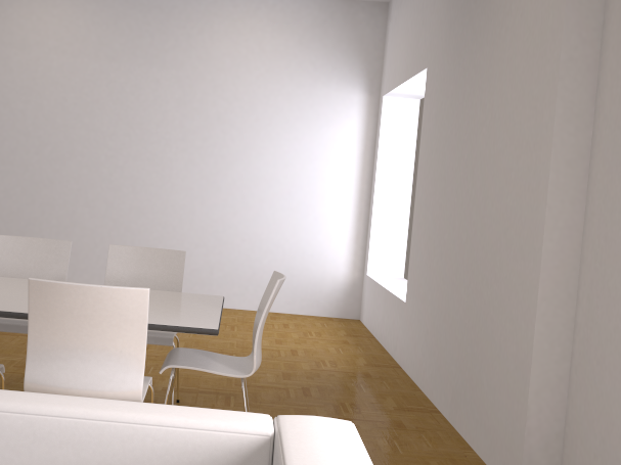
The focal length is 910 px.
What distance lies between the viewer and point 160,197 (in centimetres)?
986

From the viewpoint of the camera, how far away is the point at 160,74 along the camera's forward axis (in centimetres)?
979

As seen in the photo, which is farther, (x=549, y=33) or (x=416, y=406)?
(x=416, y=406)

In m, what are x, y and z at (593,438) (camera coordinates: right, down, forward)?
(1.21, 0.88, 4.00)

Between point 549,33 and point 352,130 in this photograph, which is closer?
point 549,33

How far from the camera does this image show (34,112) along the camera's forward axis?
9710 millimetres

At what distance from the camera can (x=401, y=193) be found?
9826 mm

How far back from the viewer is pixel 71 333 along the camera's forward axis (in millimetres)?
3539

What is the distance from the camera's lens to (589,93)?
168 inches

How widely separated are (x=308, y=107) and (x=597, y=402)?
6.43 metres

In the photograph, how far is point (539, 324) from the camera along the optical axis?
4311 millimetres

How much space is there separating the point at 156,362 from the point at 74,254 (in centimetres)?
352

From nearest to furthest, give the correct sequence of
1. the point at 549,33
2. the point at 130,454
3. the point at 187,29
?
the point at 130,454, the point at 549,33, the point at 187,29

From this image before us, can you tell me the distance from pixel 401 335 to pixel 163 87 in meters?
4.05

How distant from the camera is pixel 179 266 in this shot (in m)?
5.52

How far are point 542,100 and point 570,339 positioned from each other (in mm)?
1153

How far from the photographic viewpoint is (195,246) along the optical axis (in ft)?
32.5

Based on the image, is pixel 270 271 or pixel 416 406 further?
pixel 270 271

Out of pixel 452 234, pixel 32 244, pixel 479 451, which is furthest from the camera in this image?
pixel 452 234

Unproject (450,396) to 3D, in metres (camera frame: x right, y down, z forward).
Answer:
(0.88, 1.02, 5.79)

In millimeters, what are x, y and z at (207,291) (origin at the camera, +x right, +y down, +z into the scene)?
(-1138, 652, 9953)

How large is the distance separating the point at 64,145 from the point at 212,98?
1690 millimetres

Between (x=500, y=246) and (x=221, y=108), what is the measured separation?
216 inches
